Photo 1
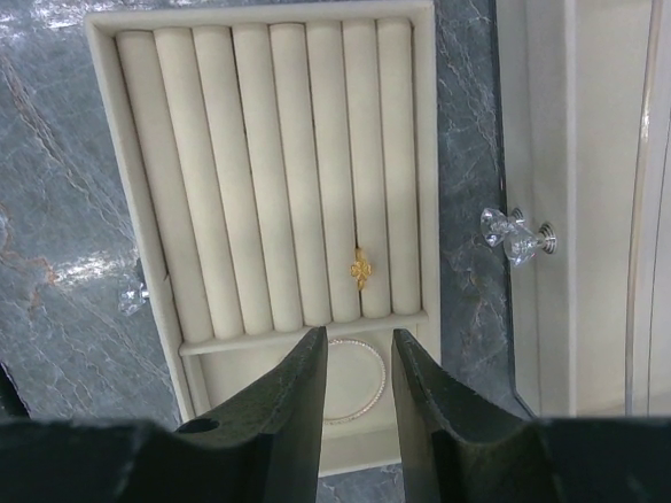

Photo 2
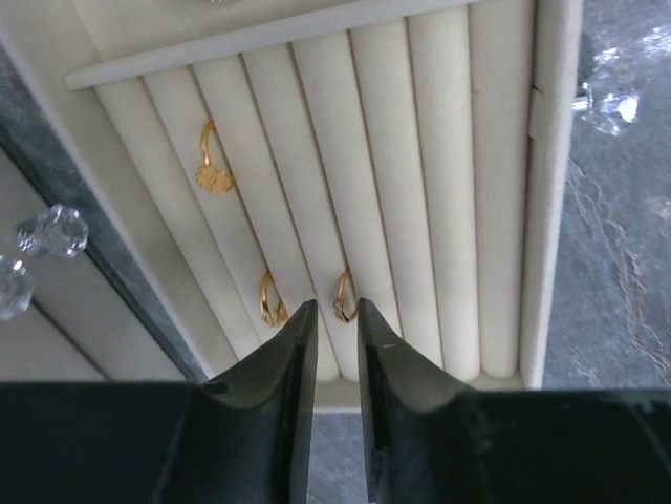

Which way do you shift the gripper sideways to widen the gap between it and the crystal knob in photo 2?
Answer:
Right.
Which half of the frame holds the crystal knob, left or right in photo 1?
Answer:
Right.
